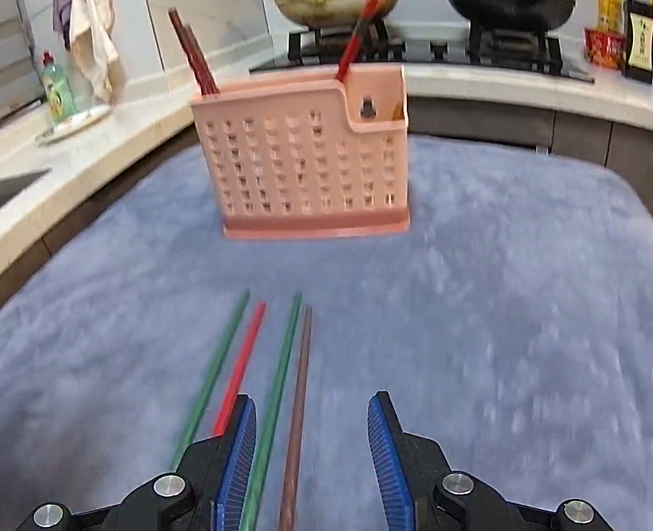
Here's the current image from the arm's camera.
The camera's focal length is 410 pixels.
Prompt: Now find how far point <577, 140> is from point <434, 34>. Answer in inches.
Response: 25.6

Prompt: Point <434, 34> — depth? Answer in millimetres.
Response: 1091

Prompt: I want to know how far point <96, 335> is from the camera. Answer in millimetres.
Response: 316

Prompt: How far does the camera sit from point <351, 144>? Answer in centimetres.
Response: 33.7

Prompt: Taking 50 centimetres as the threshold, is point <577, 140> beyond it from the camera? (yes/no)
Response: Yes.

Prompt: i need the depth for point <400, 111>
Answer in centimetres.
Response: 35.6

